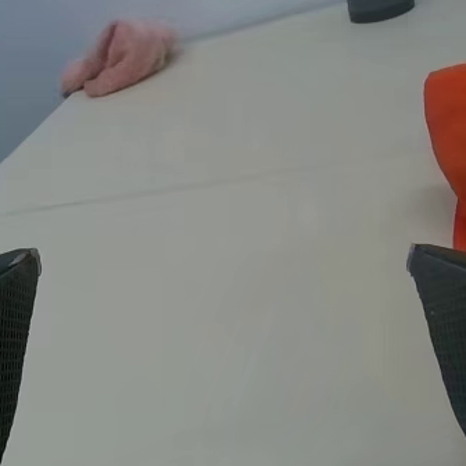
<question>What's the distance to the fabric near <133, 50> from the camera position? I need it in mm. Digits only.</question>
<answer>625</answer>
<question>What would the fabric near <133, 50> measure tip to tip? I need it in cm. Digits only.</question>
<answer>15.4</answer>
